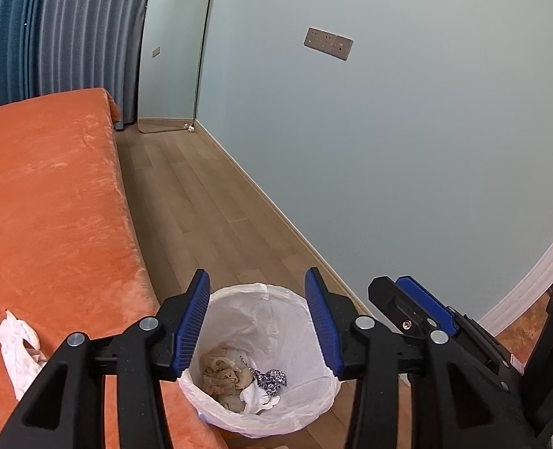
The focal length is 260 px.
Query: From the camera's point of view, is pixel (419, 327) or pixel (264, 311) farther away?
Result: pixel (264, 311)
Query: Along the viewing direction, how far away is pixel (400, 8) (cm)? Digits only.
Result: 57.1
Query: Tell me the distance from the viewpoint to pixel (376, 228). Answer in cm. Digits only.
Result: 93.6
